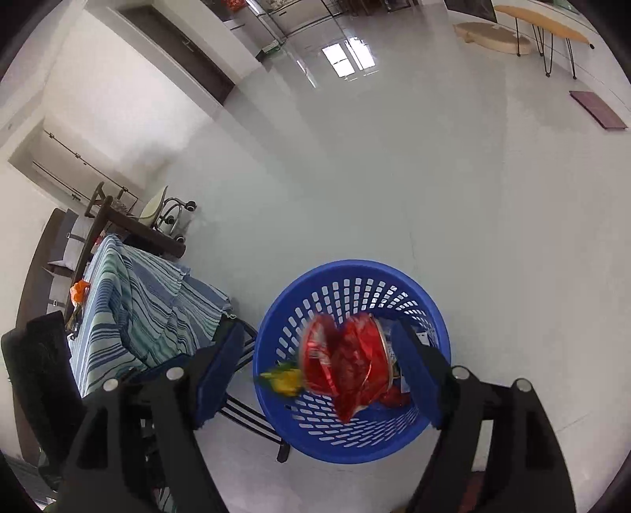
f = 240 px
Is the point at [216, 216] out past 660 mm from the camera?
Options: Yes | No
Yes

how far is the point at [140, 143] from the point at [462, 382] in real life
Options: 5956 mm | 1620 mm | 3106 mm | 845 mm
3106 mm

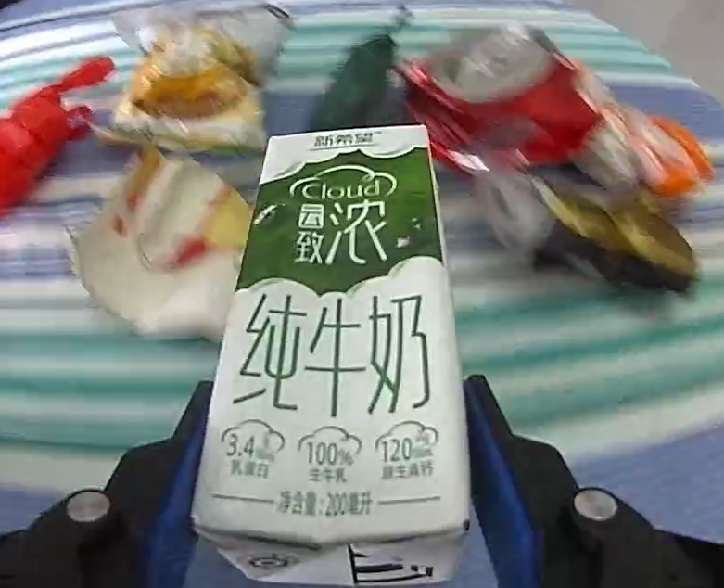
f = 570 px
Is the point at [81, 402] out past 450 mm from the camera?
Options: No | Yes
No

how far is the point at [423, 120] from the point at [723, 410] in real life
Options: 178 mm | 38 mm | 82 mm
178 mm

